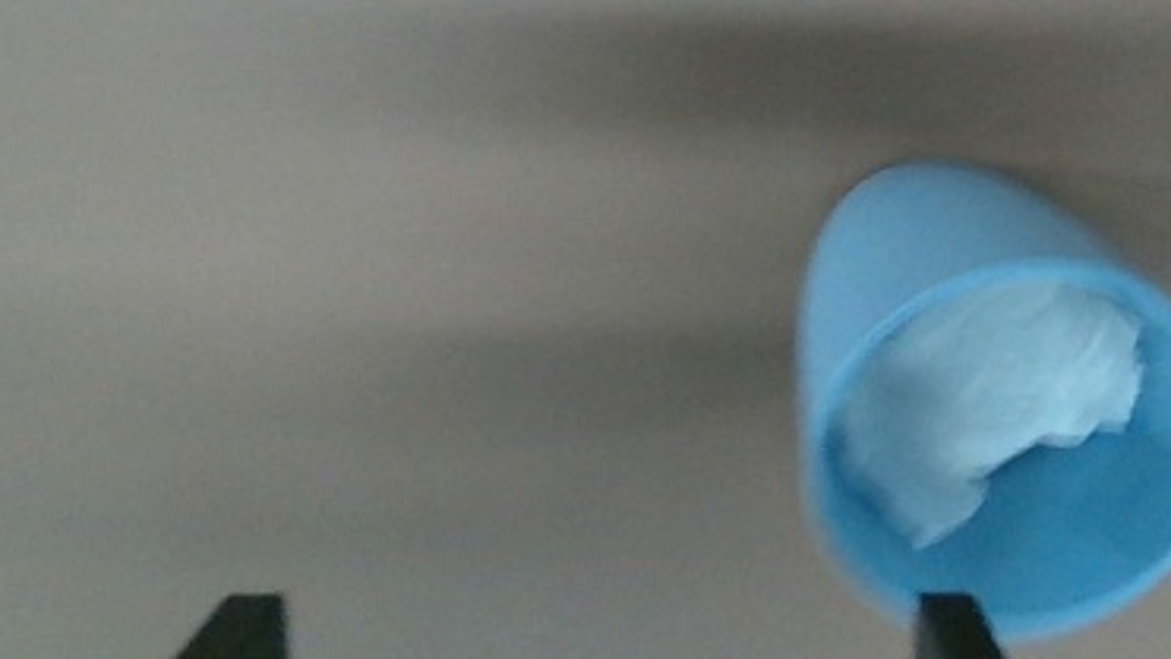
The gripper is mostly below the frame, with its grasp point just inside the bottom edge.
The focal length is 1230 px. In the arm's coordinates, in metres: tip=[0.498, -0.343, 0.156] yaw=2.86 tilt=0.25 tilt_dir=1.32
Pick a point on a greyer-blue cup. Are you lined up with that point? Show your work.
Greyer-blue cup: at (1081, 543)
Spot straight below the gripper: (632, 205)
Gap right in the picture ≈ 0.095 m
Gap up in the picture ≈ -0.047 m
Picture right, in the arm's axes = (cos(yaw), sin(yaw)) = (cos(2.86), sin(2.86)) = (-0.961, 0.278)
Picture up, in the arm's axes = (-sin(yaw), cos(yaw)) = (-0.278, -0.961)
Move = gap right × picture right + gap up × picture up = 0.095 × (-0.961, 0.278) + (-0.047) × (-0.278, -0.961) = (-0.078, 0.072) m
New position = tip + move = (0.498, -0.343) + (-0.078, 0.072) = (0.420, -0.271) m
Length of the move = √((-0.078)² + 0.072²) = 0.106 m
Lined up (within 0.02 m)? 0.106 ≥ 0.02, so no
